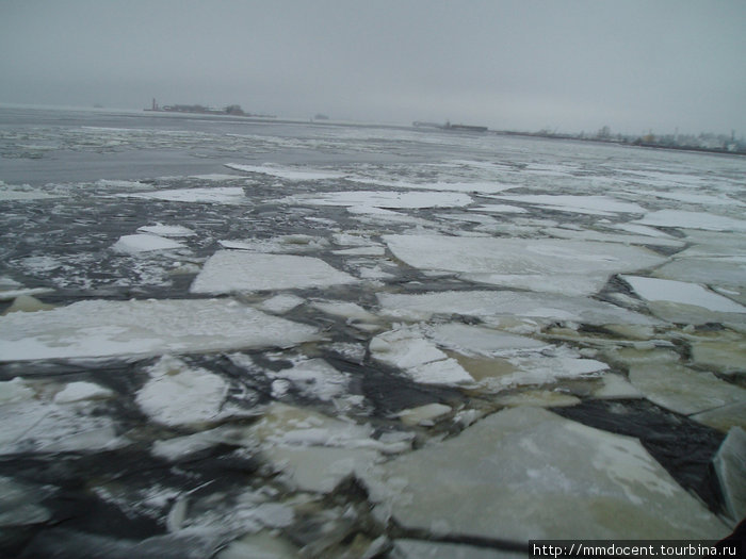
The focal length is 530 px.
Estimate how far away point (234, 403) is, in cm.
551.0
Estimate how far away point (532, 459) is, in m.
4.962
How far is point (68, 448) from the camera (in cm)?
481.0
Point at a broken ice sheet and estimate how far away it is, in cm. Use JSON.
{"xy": [538, 483], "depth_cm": 469.5}
